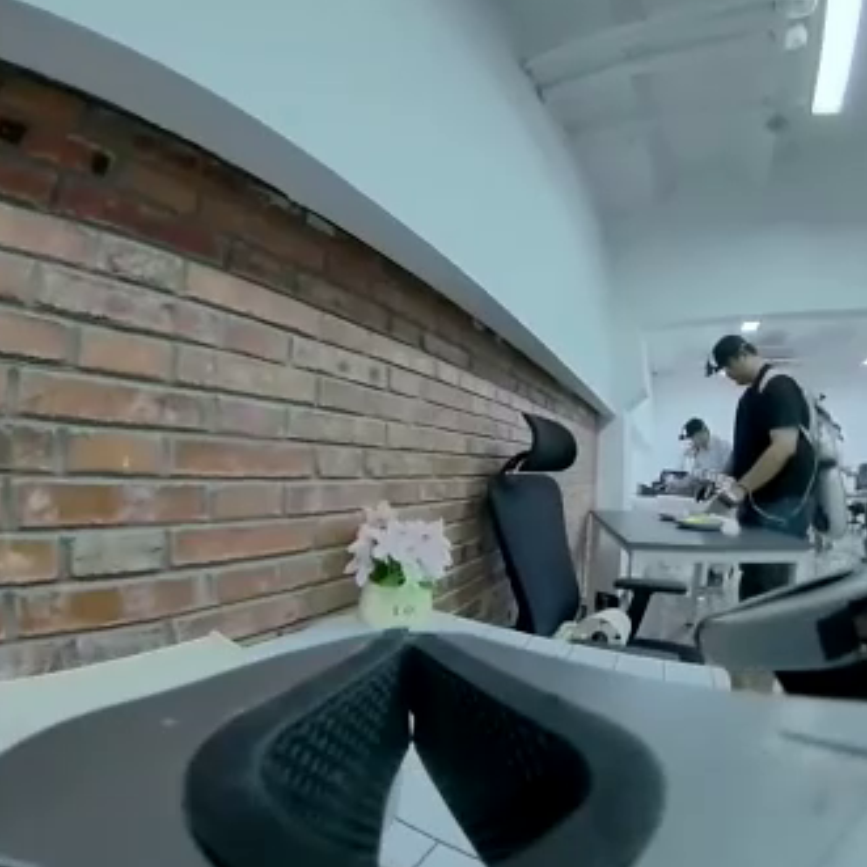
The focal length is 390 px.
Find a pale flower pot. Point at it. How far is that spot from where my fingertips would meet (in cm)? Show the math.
Where the fingertips would meet: at (421, 620), depth ≈ 11.0 cm
Pale flower pot: at (386, 606), depth ≈ 61.5 cm
Forward = object depth - fingertip depth = 61.5 - 11.0 = 50.5 cm
Right of the fingertips ≈ -2.1 cm
Down from the fingertips ≈ 22.0 cm
Total distance = √(forward² + right² + down²) = √(50.5² + (-2.1)² + 22.0²) = 55.1 cm
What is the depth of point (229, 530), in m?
0.52
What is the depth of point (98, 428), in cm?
39.0
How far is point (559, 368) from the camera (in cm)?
148.3
